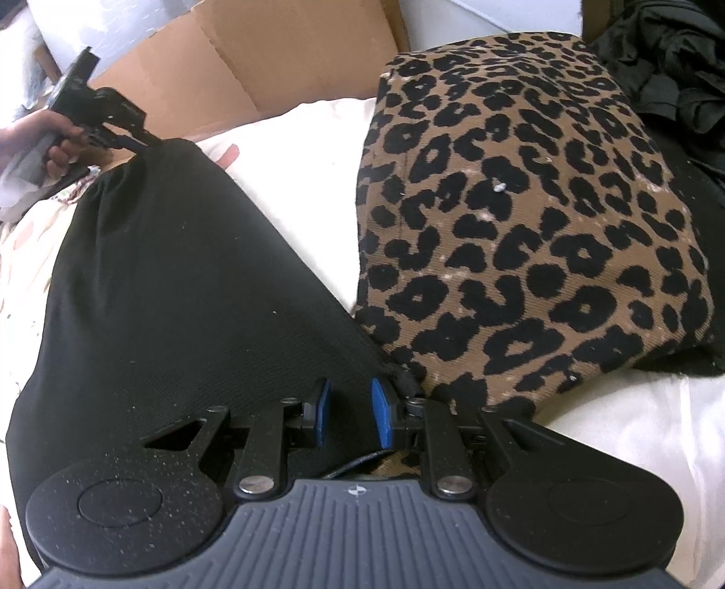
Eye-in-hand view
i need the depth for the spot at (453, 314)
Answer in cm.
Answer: approx. 15.7 cm
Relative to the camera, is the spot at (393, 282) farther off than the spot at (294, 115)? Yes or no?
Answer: no
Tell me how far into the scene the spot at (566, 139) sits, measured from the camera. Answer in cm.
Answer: approx. 14.4 cm
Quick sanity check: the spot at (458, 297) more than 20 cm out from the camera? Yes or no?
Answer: no
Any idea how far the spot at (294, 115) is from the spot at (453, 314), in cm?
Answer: approx. 33.5 cm
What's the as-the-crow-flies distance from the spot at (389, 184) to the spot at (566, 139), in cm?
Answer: approx. 10.7 cm
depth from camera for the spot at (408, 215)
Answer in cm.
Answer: approx. 16.8 cm
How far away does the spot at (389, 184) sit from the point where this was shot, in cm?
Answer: approx. 17.2 cm
